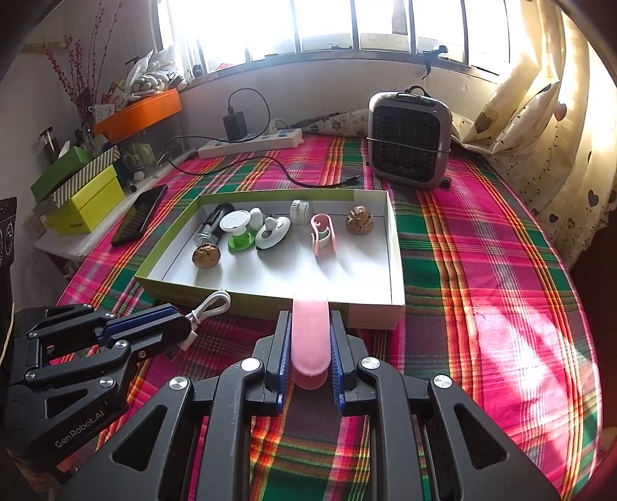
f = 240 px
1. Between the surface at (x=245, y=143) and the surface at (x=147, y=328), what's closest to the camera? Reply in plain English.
the surface at (x=147, y=328)
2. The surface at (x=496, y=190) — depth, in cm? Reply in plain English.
Around 29.8 cm.
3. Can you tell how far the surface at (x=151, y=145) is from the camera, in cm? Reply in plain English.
It's roughly 48.6 cm from the lens.
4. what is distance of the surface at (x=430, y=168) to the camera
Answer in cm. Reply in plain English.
26.6 cm or so.
